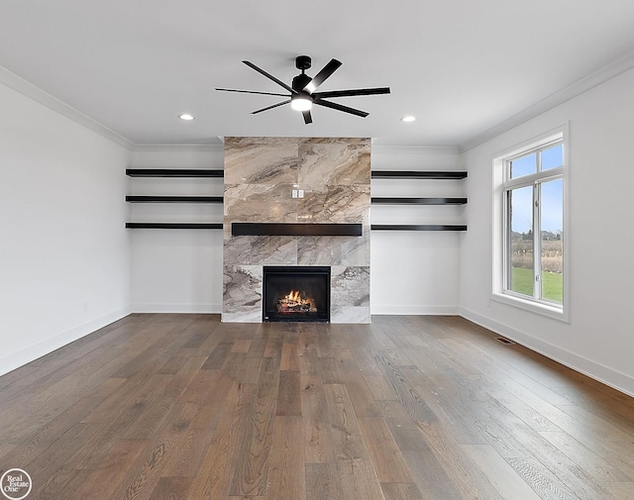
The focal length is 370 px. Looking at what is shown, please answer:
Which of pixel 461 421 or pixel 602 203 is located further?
pixel 602 203

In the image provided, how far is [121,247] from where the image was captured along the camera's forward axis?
5.64 m

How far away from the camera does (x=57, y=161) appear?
414 centimetres

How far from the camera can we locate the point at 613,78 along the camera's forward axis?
315cm

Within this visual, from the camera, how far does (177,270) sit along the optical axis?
5.93 metres

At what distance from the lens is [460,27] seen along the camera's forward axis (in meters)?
2.61

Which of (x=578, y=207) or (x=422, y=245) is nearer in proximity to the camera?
(x=578, y=207)

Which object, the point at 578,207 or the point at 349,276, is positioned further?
the point at 349,276

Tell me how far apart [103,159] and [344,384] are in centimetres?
444

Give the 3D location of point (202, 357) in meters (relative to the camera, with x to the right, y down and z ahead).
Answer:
(-1.15, 1.09, 3.77)

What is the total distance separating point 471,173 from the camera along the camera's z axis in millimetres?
5773

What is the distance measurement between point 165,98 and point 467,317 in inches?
200

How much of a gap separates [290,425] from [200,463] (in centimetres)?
61

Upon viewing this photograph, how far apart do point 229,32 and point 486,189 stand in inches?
159

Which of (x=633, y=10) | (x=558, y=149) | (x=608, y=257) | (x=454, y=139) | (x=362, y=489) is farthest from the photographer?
(x=454, y=139)

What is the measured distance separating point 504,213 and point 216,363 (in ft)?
13.5

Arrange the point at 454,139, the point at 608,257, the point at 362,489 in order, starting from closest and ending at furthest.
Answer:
1. the point at 362,489
2. the point at 608,257
3. the point at 454,139

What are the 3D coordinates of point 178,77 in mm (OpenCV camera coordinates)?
(-1275, -1591, 3451)

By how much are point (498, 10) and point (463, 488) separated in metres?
2.80

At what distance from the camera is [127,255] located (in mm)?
5828

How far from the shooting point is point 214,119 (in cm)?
466

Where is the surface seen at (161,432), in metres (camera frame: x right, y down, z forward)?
(-0.95, 1.12, 2.29)

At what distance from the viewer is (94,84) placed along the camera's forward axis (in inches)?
142
